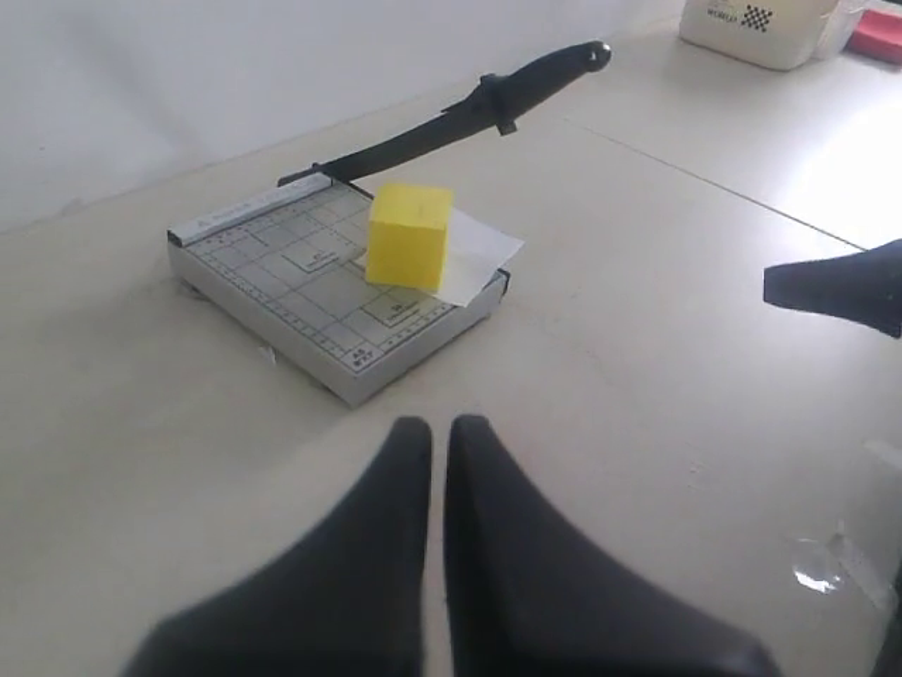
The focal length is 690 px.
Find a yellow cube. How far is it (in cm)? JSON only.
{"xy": [409, 217], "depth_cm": 52.0}
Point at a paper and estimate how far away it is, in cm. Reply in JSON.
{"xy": [481, 247], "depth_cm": 59.7}
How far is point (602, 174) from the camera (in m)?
0.799
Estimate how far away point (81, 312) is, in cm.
55.2
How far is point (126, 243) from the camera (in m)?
0.628
